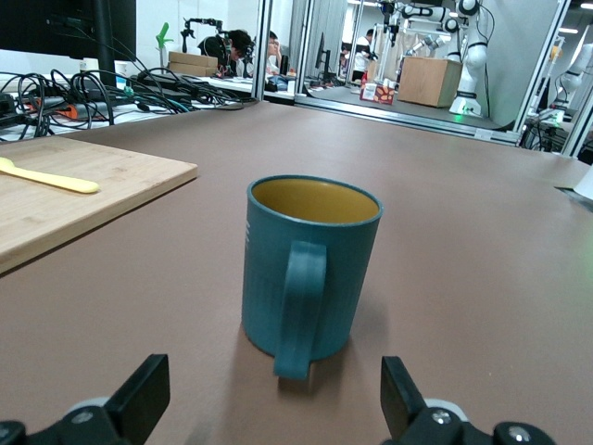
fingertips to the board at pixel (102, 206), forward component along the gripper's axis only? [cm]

18.6 cm or so.

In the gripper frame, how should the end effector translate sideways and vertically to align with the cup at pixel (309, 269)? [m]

Move the gripper 0.015 m right and 0.042 m up.

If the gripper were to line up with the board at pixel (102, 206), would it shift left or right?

Left!

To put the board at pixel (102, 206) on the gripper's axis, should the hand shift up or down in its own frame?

Move up.

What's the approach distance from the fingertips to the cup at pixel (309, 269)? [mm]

Roughly 9 mm ahead of the tips.

